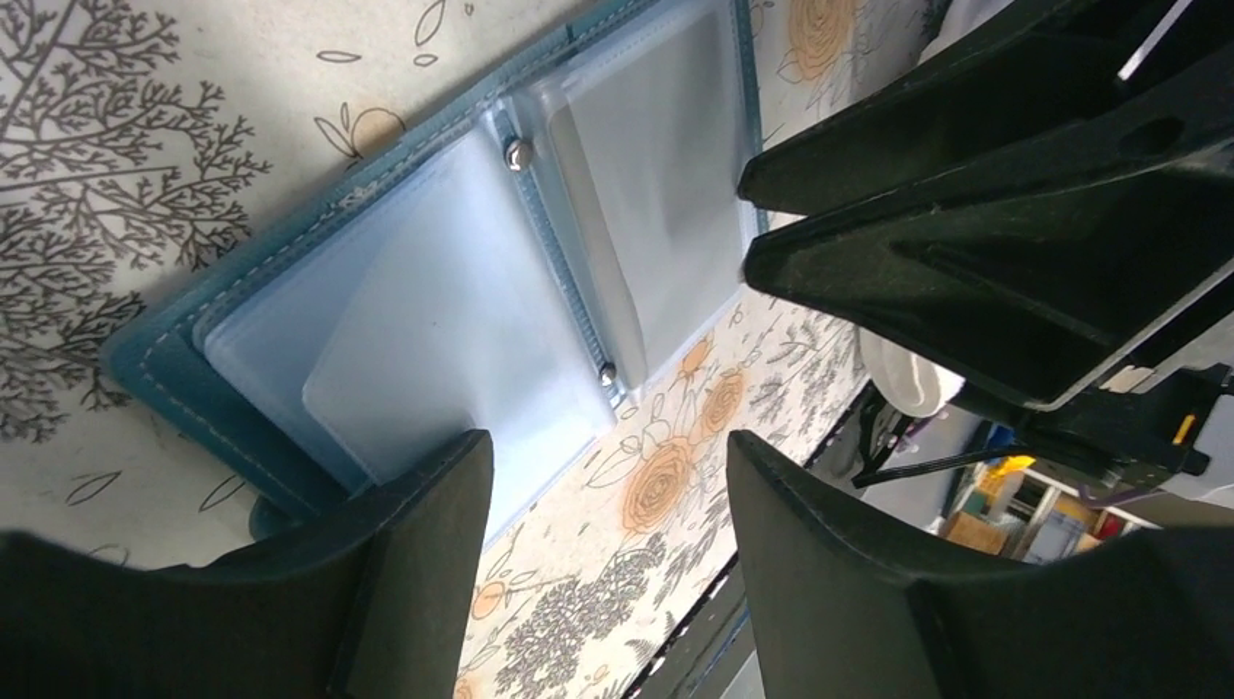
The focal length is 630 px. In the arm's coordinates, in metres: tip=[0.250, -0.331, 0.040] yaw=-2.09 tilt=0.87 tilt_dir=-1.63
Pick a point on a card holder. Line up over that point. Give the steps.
Card holder: at (422, 316)
Where the gripper would land: (551, 400)
Error right in the image ≈ -0.031 m
Error up in the image ≈ 0.035 m
Image right, in the arm's axes = (cos(yaw), sin(yaw)) = (cos(-2.09), sin(-2.09)) = (-0.496, -0.868)
Image up, in the arm's axes = (-sin(yaw), cos(yaw)) = (0.868, -0.496)
Move = error right * image right + error up * image up = -0.031 * (-0.496, -0.868) + 0.035 * (0.868, -0.496) = (0.046, 0.010) m
New position = tip + move = (0.250, -0.331) + (0.046, 0.010) = (0.296, -0.321) m
Distance to move = sqrt(0.046^2 + 0.010^2) = 0.047 m
Already lined up (within 0.02 m)? 0.047 >= 0.02, so no
